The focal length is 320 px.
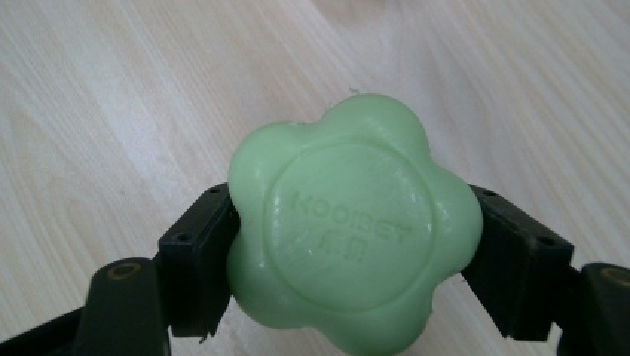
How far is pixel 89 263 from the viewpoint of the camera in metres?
0.15

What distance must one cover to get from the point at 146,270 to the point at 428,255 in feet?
0.19

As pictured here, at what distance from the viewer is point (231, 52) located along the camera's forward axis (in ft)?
0.52

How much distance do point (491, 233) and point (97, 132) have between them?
172 millimetres

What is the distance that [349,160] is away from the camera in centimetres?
7.0

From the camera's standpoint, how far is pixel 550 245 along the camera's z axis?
67 mm

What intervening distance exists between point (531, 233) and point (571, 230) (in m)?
0.11

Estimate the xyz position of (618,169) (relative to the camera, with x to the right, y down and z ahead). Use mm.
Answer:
(144, -4, 152)

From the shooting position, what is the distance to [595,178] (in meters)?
0.15

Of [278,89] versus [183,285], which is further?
[278,89]

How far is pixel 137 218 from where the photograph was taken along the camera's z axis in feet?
0.51

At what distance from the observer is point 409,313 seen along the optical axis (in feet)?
0.23

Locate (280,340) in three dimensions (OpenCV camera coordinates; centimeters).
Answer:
(-1.6, 7.7, 15.2)

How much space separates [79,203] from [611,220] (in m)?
0.25

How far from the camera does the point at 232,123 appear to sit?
0.513 ft

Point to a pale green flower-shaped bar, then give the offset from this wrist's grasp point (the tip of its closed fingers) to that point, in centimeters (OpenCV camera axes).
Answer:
(349, 223), offset (-0.1, 0.3, -4.2)

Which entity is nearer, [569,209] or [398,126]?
[398,126]
